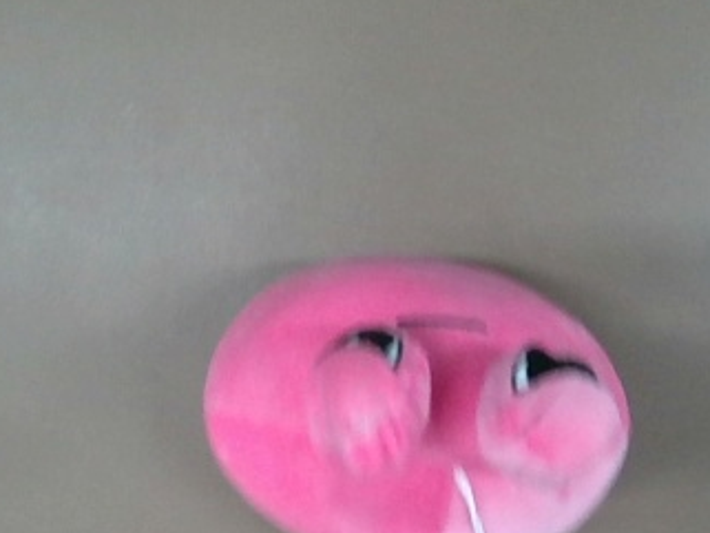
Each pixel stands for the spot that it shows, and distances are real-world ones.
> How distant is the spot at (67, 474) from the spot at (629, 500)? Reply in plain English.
Measured in 3D, the distance from the spot at (629, 500) to the spot at (67, 474) is 12 inches.
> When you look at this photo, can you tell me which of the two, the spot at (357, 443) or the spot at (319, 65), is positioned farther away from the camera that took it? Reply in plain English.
In terms of distance to the camera, between the spot at (357, 443) and the spot at (319, 65) the larger belongs to the spot at (319, 65).
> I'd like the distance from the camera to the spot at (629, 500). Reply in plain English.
The estimated depth of the spot at (629, 500) from the camera is 18 inches.
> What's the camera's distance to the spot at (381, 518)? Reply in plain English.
From the look of it, the spot at (381, 518) is 13 inches from the camera.
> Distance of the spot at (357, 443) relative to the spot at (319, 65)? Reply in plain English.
The actual distance between the spot at (319, 65) and the spot at (357, 443) is close to 10 inches.
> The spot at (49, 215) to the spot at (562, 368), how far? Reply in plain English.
distance from the spot at (49, 215) to the spot at (562, 368) is roughly 12 inches
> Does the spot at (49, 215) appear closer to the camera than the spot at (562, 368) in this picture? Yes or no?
No.
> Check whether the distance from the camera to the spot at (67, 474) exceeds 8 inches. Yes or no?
Yes.
